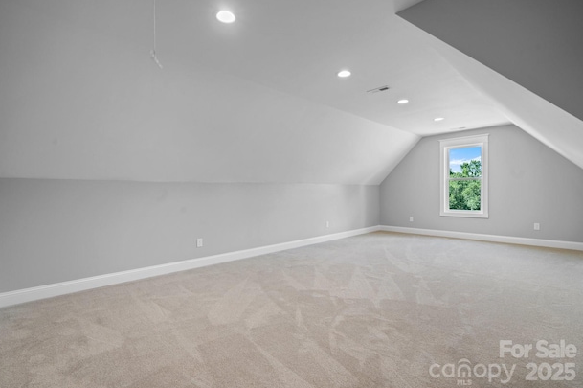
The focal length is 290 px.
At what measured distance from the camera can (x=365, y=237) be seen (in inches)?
281

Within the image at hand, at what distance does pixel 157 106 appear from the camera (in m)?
3.22

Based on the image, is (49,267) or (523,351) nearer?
(523,351)

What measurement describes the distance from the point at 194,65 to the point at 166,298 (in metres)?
2.48

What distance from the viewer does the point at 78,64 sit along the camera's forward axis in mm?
2535

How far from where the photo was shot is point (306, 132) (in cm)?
484

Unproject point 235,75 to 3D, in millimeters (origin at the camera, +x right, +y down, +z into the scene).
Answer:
(-637, -1341, 3309)

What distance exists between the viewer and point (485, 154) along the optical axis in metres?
6.43

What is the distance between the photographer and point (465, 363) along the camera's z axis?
196 cm

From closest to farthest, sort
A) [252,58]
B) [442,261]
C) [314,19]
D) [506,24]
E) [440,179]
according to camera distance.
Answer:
[506,24] → [314,19] → [252,58] → [442,261] → [440,179]

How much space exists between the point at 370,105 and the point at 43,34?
388cm

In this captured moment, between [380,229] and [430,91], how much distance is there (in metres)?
4.95

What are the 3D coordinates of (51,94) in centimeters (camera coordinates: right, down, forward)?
(-215, -89, 262)

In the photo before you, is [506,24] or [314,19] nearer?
[506,24]

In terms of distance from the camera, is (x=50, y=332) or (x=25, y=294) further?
(x=25, y=294)

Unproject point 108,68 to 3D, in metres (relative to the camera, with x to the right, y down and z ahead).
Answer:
(-1.67, -1.15, 2.68)

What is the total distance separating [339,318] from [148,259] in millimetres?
2736

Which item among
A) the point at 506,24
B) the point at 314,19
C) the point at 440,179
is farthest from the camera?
the point at 440,179

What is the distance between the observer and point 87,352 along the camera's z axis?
2.12 m

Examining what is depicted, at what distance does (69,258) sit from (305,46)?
3462mm

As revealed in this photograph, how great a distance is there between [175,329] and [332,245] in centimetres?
409

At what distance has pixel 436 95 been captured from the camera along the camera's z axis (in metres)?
4.09

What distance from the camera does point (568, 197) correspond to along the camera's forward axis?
18.0 ft
